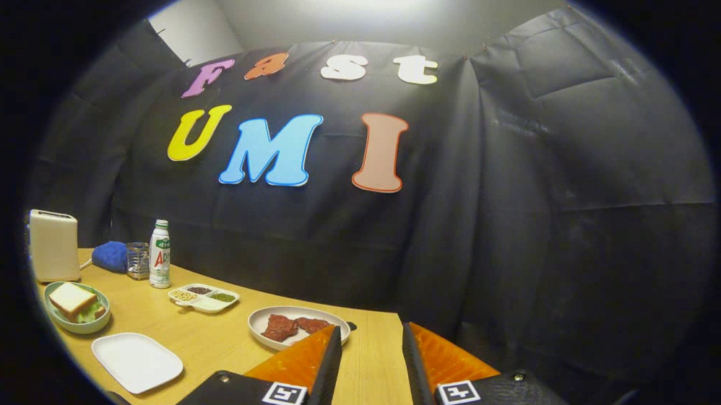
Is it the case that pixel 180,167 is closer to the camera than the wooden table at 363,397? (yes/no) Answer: no
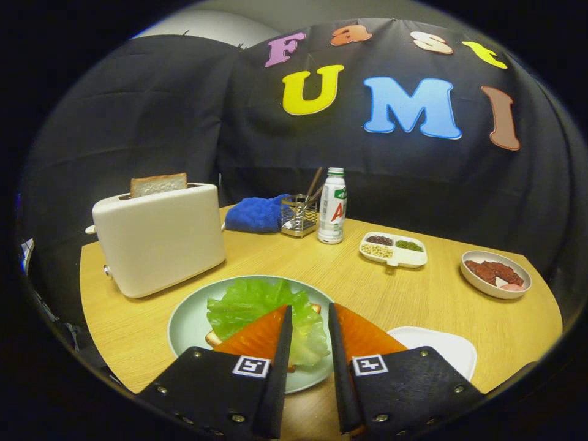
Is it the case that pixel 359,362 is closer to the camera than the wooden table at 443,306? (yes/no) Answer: yes
